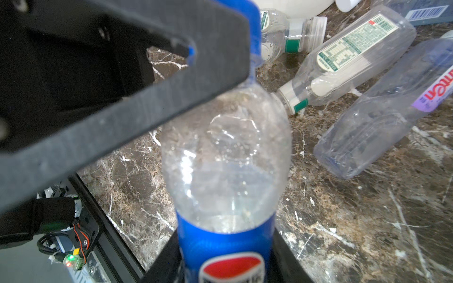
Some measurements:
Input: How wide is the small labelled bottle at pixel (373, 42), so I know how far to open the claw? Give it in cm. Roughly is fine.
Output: Approx. 6 centimeters.
